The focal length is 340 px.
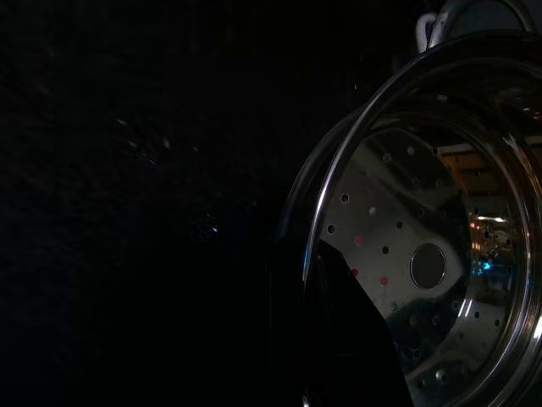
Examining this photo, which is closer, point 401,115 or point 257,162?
point 401,115

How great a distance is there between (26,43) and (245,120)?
0.12m

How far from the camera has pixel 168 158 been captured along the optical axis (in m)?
0.19

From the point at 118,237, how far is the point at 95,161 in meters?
0.04

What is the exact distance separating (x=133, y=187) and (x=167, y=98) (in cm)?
5.9

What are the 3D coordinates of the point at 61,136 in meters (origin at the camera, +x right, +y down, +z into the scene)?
(-0.095, -0.027, 0.155)

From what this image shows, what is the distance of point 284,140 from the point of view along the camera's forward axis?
25.4 centimetres

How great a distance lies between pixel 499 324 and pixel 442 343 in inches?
1.26

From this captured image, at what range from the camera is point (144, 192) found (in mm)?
177

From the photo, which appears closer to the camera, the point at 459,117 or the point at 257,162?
the point at 459,117

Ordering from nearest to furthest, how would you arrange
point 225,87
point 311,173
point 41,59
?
1. point 311,173
2. point 41,59
3. point 225,87

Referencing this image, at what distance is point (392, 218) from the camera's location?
17.1cm

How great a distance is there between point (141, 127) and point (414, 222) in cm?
15.2

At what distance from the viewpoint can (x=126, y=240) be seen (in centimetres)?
16.4

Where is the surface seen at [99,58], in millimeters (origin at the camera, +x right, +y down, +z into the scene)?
(-88, -70, 176)

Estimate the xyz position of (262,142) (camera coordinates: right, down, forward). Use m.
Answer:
(-0.005, -0.037, 0.241)

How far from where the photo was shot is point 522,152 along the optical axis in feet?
0.58

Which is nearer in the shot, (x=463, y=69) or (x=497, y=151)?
(x=463, y=69)

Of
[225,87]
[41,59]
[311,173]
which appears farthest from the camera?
[225,87]

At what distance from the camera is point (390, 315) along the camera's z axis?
0.17 meters

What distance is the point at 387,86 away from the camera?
0.10m

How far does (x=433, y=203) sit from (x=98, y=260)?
0.548 ft

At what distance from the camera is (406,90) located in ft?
0.35
